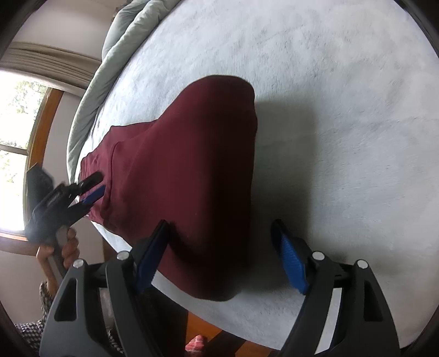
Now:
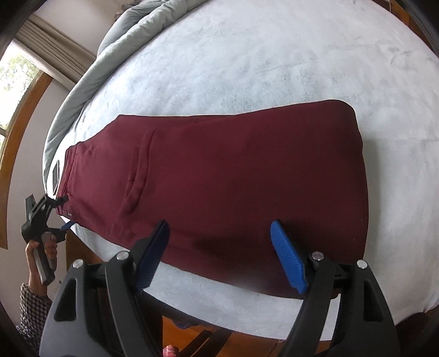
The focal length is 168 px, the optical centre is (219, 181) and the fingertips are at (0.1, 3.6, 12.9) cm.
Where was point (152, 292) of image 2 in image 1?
[167, 294]
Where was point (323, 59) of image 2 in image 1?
[328, 16]
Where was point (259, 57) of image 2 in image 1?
[254, 27]
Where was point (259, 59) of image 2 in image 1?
[254, 30]
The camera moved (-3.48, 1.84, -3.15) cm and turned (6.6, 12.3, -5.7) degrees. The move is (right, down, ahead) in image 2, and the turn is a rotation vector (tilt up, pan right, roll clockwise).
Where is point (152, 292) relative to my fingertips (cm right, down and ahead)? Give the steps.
Same point in image 1: (167, 294)
Lens distortion: large, but it has little effect on this depth
Corrected for the turn = (167, 294) rotated by (-6.6, -12.3, 5.7) degrees = (101, 331)
Shift in x = 101 - 152 = -51 px
Pixels from centre = 101 - 219 = -118 px
Depth = (focal length × move right - pixels from centre × move ahead) / shift = (168 × (-3.48) - (-118) × (-3.15)) / (-51) = (-584.64 - 371.7) / (-51) = -956.34 / (-51) = 18.8 cm
Right of the camera ≈ -9.6 cm
Down from the camera ≈ 16.0 cm
Offset = (right, down, depth) - fingertips = (-9.6, 16.0, 18.8) - (0.1, 3.6, 12.9) = (-9.7, 12.4, 5.9) cm
If I closed now, would that point be between the fingertips? no
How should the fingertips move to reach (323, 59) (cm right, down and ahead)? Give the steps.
Same point in image 1: (328, 16)
Lens distortion: too large to triangulate
Depth by eye ≈ 15.9 cm
Right of the camera ≈ 15.1 cm
Down from the camera ≈ -17.7 cm
Offset = (right, down, depth) - fingertips = (15.1, -17.7, 15.9) - (0.1, 3.6, 12.9) = (15.0, -21.3, 3.0) cm
If I closed now, would that point be between the fingertips? no
